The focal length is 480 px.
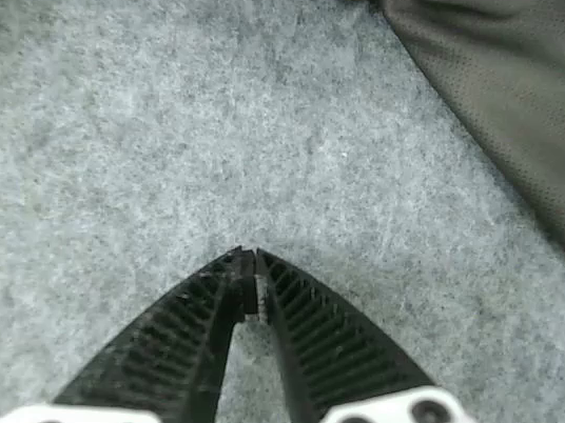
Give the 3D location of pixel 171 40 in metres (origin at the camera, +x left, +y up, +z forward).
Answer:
(0.037, 0.058, 0.160)

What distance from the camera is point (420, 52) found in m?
0.162

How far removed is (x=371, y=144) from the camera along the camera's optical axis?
16.3cm

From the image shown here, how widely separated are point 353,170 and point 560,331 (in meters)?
0.088

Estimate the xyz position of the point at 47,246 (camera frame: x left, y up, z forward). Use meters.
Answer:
(0.075, -0.011, 0.155)

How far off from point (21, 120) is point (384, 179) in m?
0.121

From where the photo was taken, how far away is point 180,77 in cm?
16.0

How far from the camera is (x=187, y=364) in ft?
0.305

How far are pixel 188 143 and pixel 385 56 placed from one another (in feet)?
0.243

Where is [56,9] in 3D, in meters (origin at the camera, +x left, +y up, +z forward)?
(0.075, 0.067, 0.158)

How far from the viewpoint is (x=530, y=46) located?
0.156m

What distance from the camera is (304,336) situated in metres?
0.101

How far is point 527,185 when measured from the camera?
16.0 cm

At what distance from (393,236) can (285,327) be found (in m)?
0.070

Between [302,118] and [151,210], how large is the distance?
0.193ft

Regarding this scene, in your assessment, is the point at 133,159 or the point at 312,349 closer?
the point at 312,349

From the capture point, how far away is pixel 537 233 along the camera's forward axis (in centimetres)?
16.4

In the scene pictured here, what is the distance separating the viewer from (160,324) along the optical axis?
0.335 feet

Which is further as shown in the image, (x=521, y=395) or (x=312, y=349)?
(x=521, y=395)

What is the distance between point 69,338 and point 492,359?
0.138 m
